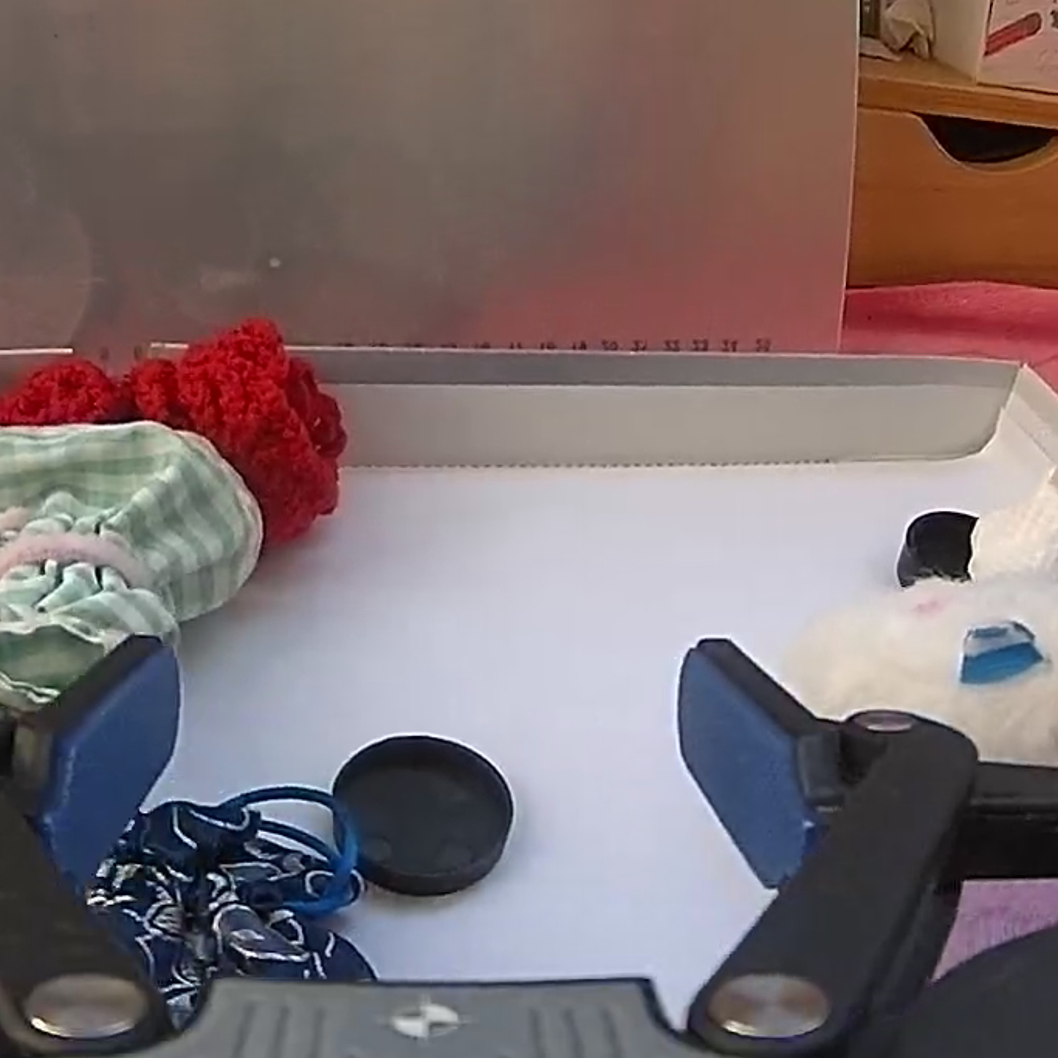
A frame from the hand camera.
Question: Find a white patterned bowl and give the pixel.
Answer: I don't see any white patterned bowl in this image.

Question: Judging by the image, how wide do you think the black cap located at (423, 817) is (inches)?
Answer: Approx. 1.3 in

